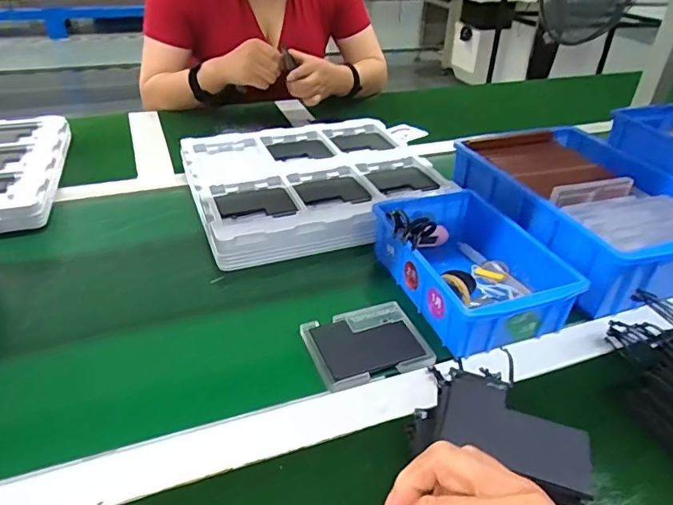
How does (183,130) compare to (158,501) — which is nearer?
(158,501)

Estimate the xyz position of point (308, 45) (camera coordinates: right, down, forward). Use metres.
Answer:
(-0.057, -0.420, 1.008)

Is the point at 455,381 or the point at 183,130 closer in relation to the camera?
the point at 455,381

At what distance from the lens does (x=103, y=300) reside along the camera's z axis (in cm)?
51.0

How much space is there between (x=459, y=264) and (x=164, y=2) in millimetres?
727

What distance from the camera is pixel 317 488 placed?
345 mm

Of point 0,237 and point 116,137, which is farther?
point 116,137

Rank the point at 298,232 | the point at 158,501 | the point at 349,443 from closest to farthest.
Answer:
1. the point at 158,501
2. the point at 349,443
3. the point at 298,232

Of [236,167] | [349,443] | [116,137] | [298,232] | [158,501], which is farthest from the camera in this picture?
[116,137]

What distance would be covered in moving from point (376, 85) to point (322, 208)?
55.5cm

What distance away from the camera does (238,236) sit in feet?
1.754

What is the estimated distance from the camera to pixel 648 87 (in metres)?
0.947

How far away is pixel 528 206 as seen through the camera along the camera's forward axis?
548 mm

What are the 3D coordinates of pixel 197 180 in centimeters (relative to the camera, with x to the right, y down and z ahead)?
(-17.8, -9.2, 63.6)

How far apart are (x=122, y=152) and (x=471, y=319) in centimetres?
60.6

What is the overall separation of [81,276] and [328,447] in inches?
12.87

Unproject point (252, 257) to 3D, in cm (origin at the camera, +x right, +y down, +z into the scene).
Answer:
(-9.1, 0.6, 53.7)

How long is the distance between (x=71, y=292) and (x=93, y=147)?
0.372 m

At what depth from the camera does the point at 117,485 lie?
1.101 feet

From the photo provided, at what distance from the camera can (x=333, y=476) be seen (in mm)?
353

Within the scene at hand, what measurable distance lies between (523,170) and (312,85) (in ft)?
1.301

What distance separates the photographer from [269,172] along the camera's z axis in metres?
0.660

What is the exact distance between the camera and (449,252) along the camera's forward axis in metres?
0.578
